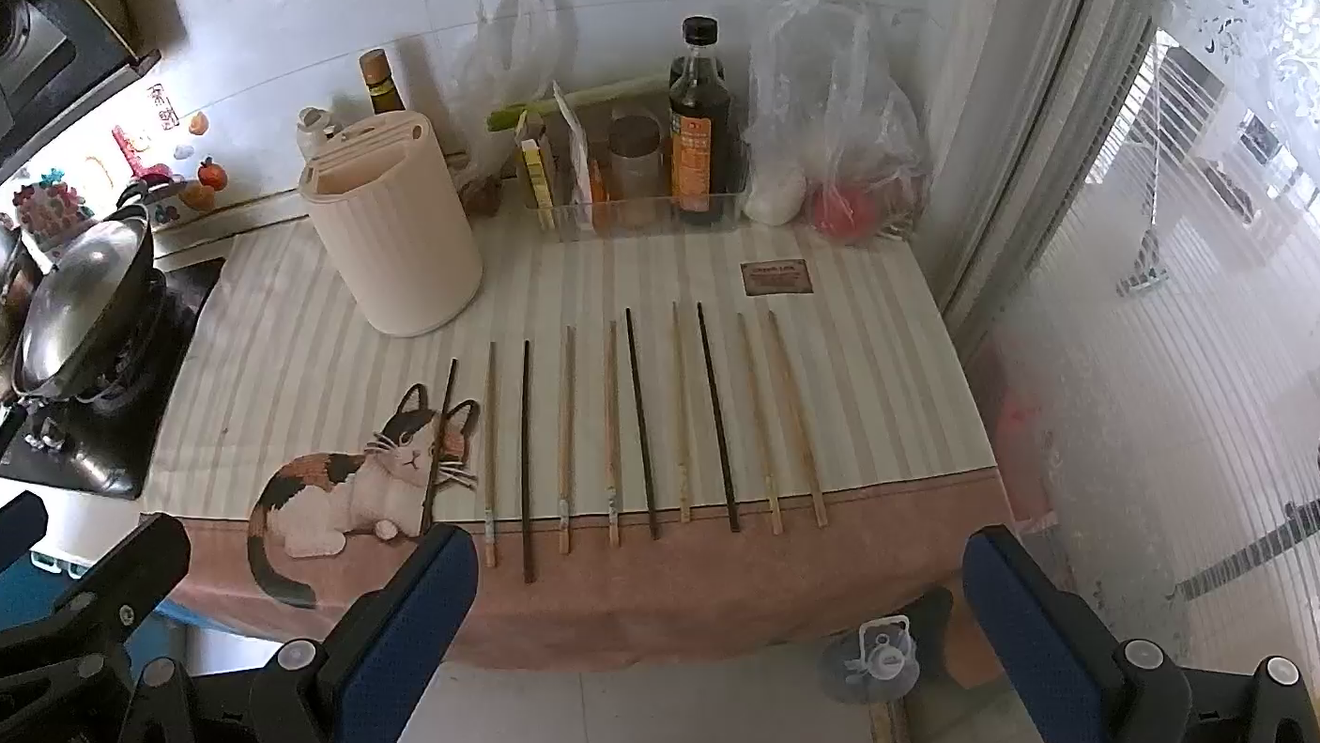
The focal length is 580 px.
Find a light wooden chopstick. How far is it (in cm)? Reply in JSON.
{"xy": [774, 330], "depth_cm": 59.6}
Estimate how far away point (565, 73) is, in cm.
61.7
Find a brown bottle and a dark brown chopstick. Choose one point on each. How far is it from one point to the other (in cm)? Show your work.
Brown bottle: pixel (701, 100), depth ≈ 54.3 cm
Dark brown chopstick: pixel (732, 512), depth ≈ 48.3 cm
Difference across the image ≈ 39.1 cm
Depth difference = 54.3 - 48.3 = 6.0 cm
Distance = √(difference across the image² + depth difference²) = √(39.1² + 6.0²) = 39.6 cm
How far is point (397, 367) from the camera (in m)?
0.545
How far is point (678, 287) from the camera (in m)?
0.621
